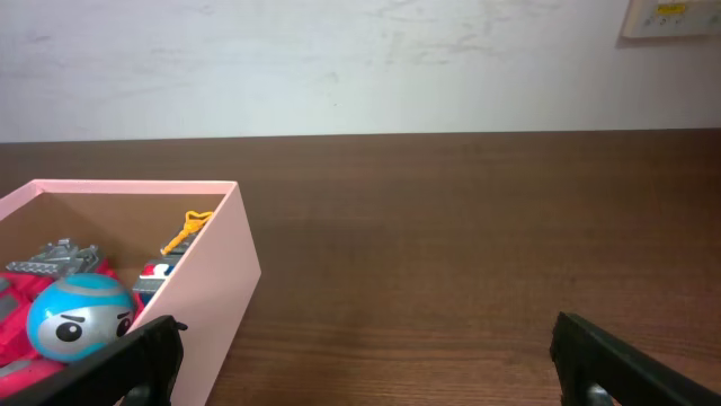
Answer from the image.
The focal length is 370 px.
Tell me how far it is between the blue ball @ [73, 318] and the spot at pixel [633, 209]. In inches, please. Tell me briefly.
It's about 20.5 in.

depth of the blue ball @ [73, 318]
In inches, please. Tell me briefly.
Around 8.9 in.

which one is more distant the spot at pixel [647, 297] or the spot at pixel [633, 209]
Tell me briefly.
The spot at pixel [633, 209], I'd say.

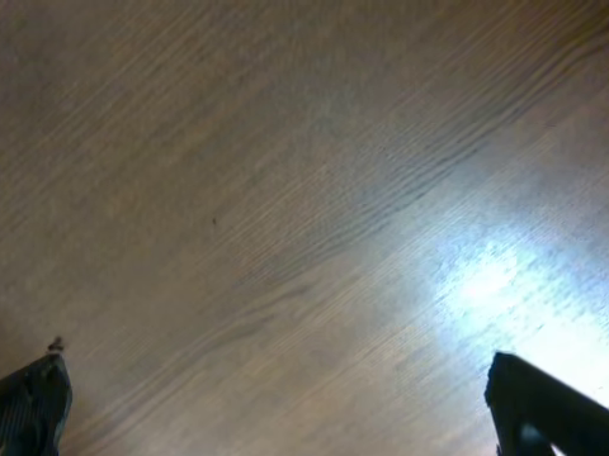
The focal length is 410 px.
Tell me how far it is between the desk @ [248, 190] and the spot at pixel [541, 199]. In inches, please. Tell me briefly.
It's about 8.5 in.

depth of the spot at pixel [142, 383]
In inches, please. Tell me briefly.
Around 12.1 in.

